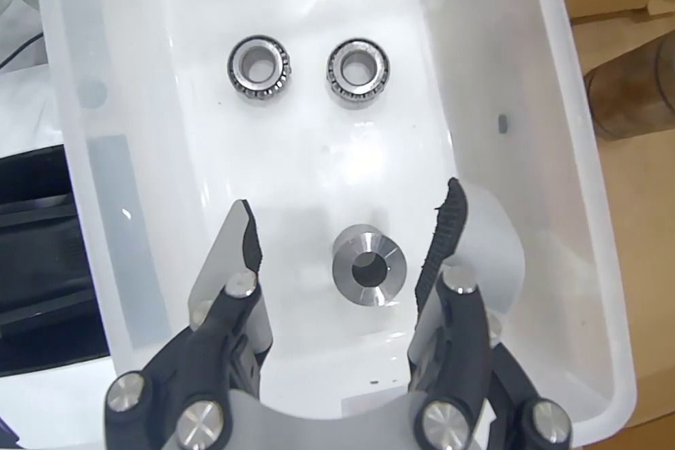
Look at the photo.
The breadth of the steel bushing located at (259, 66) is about 3.8 cm.
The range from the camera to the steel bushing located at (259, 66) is 20.0 cm.
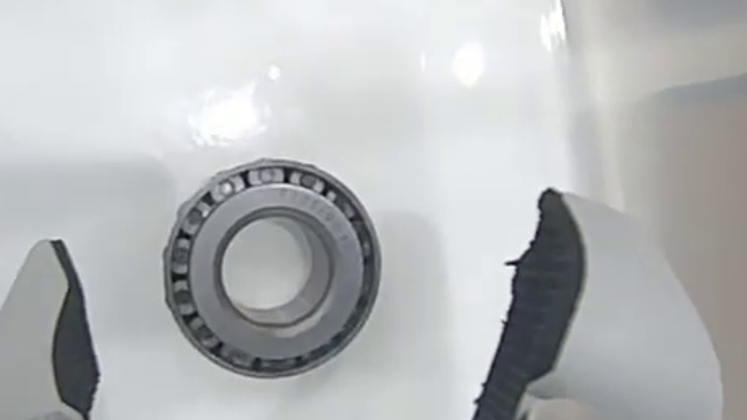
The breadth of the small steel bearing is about 3.9 cm.
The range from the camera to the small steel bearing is 14.3 cm.
